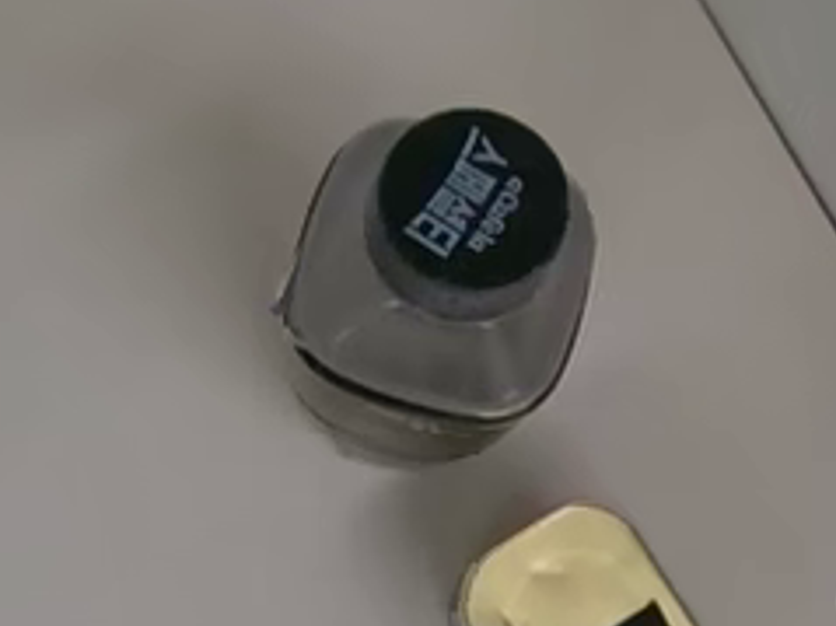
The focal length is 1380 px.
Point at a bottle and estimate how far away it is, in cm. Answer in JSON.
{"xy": [442, 274], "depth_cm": 26.5}
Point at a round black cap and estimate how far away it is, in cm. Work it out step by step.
Location: (470, 201)
Edges: (379, 201), (568, 201)
Apparent size = 568 - 379 = 189 px
Real size ~ 3.7 cm
Depth = focal length * real size / apparent size = 1380 * 3.7 / 189 = 27.0 cm
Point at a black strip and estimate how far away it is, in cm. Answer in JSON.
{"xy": [641, 624], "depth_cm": 37.6}
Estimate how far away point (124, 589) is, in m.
0.403
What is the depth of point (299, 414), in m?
0.421
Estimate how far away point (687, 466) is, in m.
0.435
